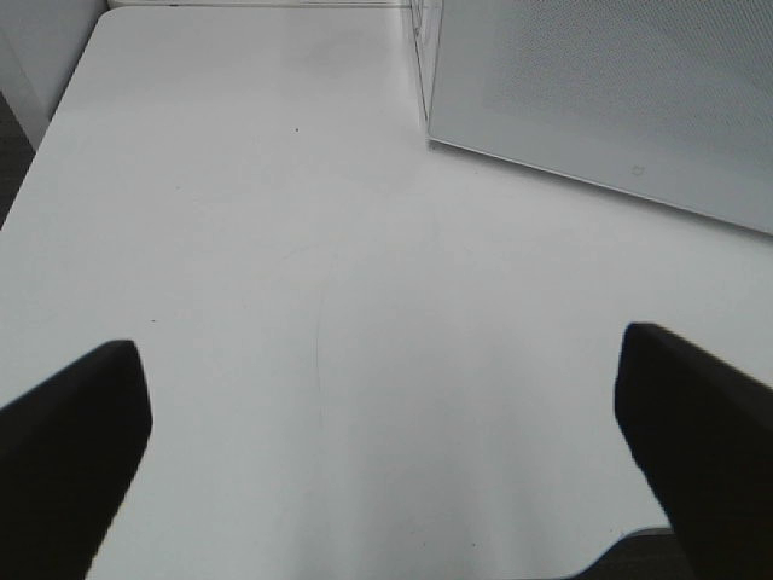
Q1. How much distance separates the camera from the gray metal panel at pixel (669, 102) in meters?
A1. 0.43

